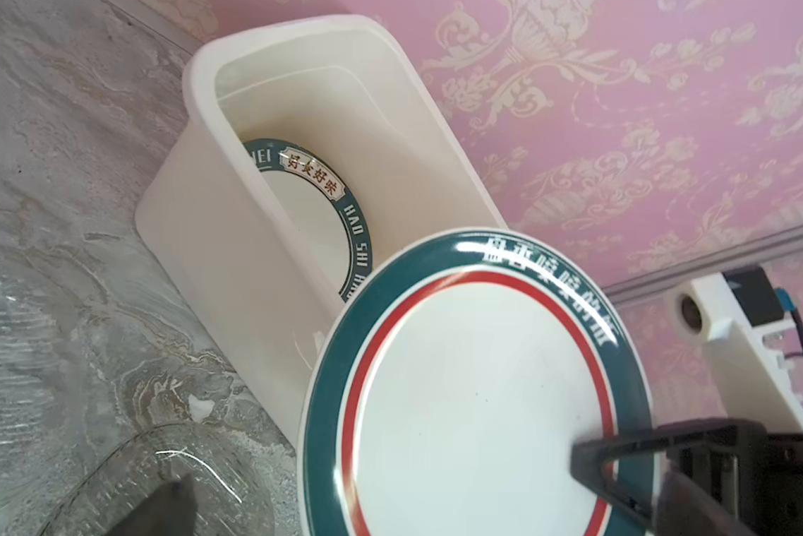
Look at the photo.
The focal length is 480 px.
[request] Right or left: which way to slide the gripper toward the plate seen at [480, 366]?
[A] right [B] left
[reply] A
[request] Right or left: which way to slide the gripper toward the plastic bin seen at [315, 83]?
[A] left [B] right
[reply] A
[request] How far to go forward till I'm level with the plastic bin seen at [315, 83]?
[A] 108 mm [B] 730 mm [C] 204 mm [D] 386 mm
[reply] D
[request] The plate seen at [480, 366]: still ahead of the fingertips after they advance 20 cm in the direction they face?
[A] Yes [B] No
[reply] B
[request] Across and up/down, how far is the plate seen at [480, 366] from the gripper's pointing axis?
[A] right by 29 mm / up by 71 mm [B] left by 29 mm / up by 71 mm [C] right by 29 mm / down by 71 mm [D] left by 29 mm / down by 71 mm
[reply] C
